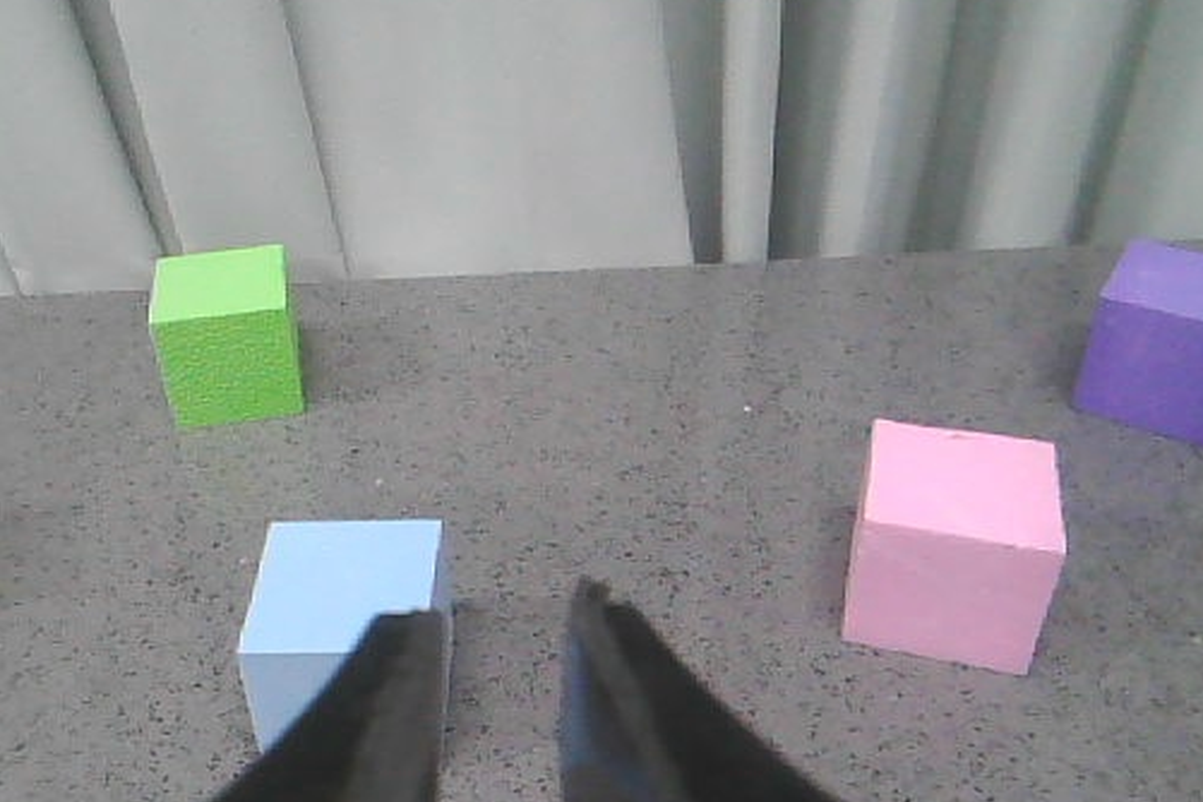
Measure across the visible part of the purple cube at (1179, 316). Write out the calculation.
True size ≈ 8.0 cm
Opposite edges: (1149, 428), (1197, 252)
Size in pixels = √((1197 − 1149)² + (428 − 252)²) = 182 px
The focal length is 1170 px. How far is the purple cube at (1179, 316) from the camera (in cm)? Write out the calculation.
Depth = focal length × true size ÷ size in pixels = 1170 × 8.0 ÷ 182 = 51.4 cm
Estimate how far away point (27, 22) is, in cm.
58.5
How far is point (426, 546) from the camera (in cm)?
39.4
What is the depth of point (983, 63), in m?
0.636
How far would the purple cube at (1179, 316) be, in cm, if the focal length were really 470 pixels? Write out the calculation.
Depth = focal length × true size ÷ size in pixels = 470 × 8.0 ÷ 182 = 20.7 cm
